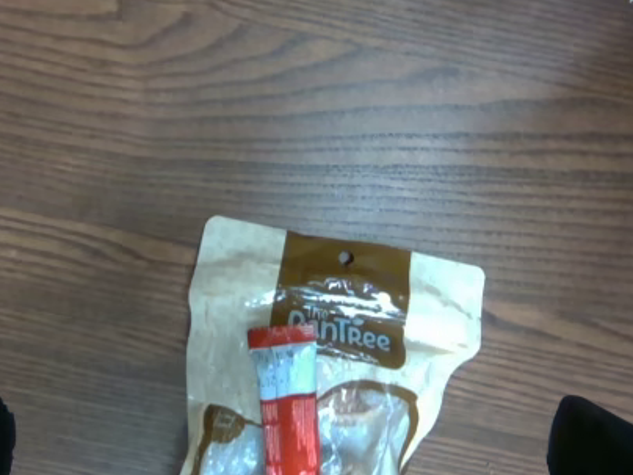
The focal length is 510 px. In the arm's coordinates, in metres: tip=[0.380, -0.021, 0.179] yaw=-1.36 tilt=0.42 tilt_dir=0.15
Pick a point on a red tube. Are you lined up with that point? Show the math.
Red tube: at (284, 347)
Where the gripper would land: (264, 300)
Error right in the image: about 0.011 m
Error up in the image: about -0.022 m
Image right, in the arm's axes = (cos(yaw), sin(yaw)) = (cos(-1.36), sin(-1.36)) = (0.209, -0.978)
Image up, in the arm's axes = (-sin(yaw), cos(yaw)) = (0.978, 0.209)
Move = error right * image right + error up * image up = 0.011 * (0.209, -0.978) + (-0.022) * (0.978, 0.209) = (-0.019, -0.015) m
Target = tip + move = (0.380, -0.021) + (-0.019, -0.015) = (0.361, -0.036) m
Distance to move = sqrt((-0.019)^2 + (-0.015)^2) = 0.024 m
Lined up (within 0.02 m)? 0.024 >= 0.02, so no
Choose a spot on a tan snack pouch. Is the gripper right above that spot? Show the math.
Tan snack pouch: at (389, 300)
Where the gripper would land: (264, 300)
Error right in the image: about 0.066 m
Error up in the image: about -0.001 m
Image right, in the arm's axes = (cos(yaw), sin(yaw)) = (cos(-1.36), sin(-1.36)) = (0.209, -0.978)
Image up, in the arm's axes = (-sin(yaw), cos(yaw)) = (0.978, 0.209)
Move = error right * image right + error up * image up = 0.066 * (0.209, -0.978) + (-0.001) * (0.978, 0.209) = (0.013, -0.065) m
Target = tip + move = (0.380, -0.021) + (0.013, -0.065) = (0.393, -0.086) m
Distance to move = sqrt(0.013^2 + (-0.065)^2) = 0.066 m
Lined up (within 0.02 m)? 0.066 >= 0.02, so no
